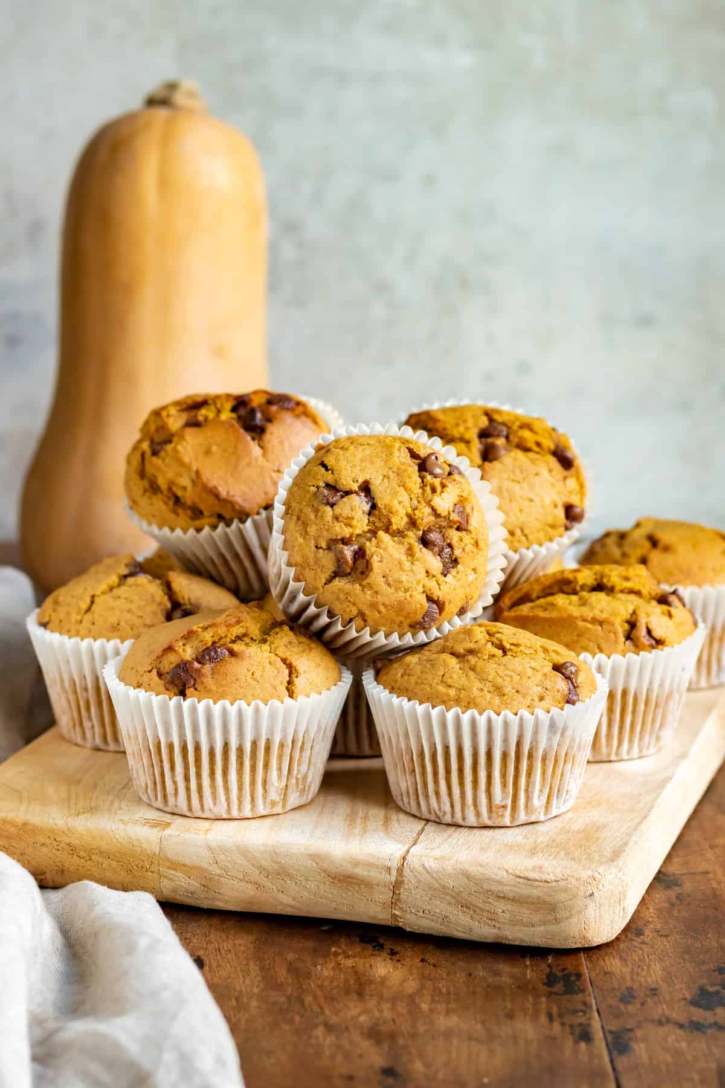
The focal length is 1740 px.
Estimate depth: the white paper cupcake liner at 225,750. Measure in cm. Tell me briefly. Answer: 51 cm or so.
Tell me the width of the muffin at 485,726 in the real world. Measure in cm. Tell me briefly. Answer: Around 6 cm across.
Work out how far the muffin at 485,726 is from the camera's viewpoint. Measure in cm. Tell me briefly. Answer: Depth: 50 cm.
Tell me the distance between the white paper cupcake liner at 225,750 and the muffin top at 490,671. Measure in cm. Tell me briefly. Answer: 8 cm
